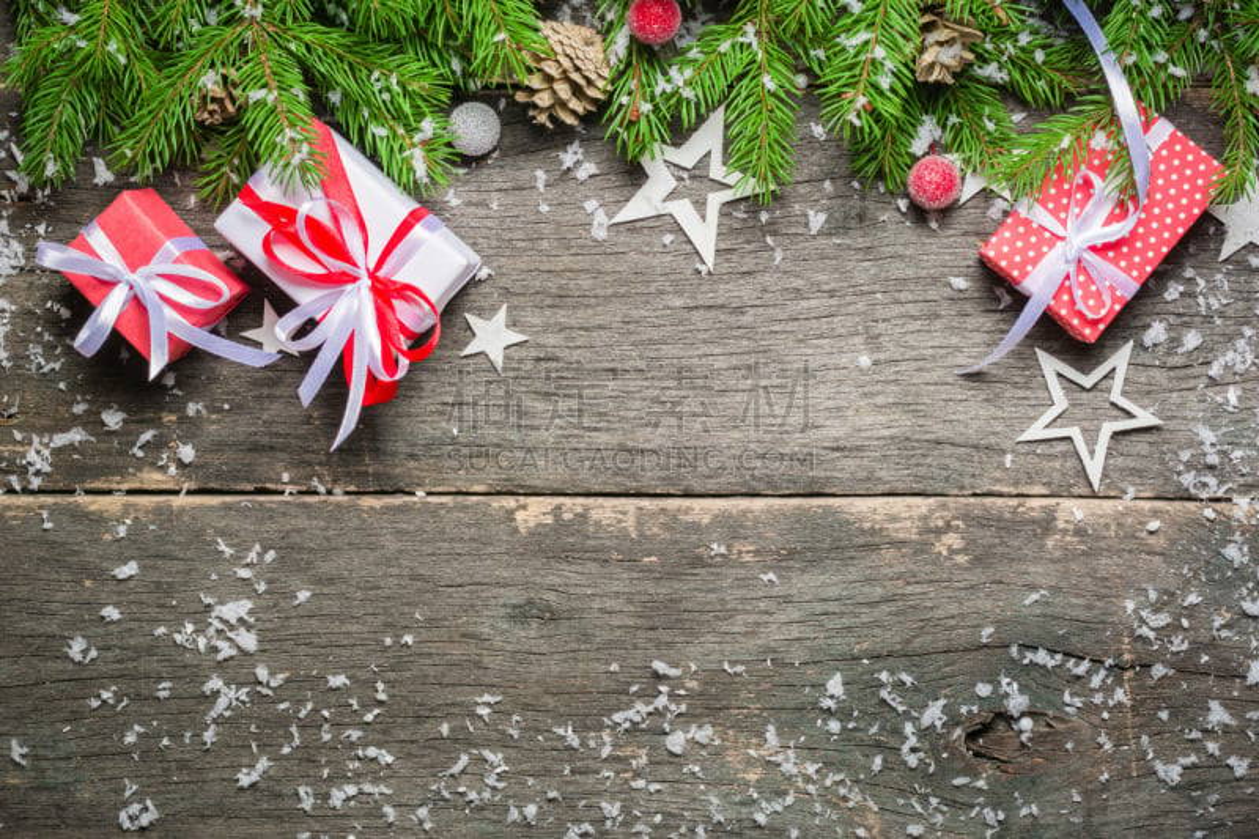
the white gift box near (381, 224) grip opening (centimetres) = 6.8
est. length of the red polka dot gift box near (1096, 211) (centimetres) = 11.7
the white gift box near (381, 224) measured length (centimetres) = 12.5
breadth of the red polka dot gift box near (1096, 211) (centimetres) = 7.1
